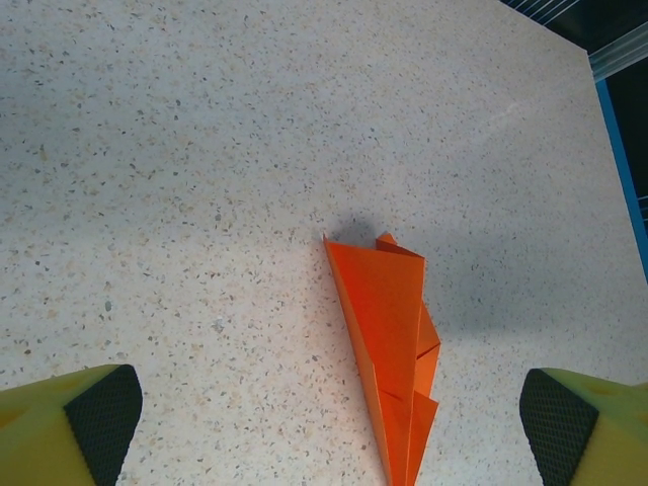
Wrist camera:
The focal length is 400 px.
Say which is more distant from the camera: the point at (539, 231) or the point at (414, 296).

the point at (539, 231)

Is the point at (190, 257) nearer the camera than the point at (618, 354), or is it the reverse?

the point at (190, 257)

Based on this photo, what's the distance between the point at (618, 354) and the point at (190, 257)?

535 mm

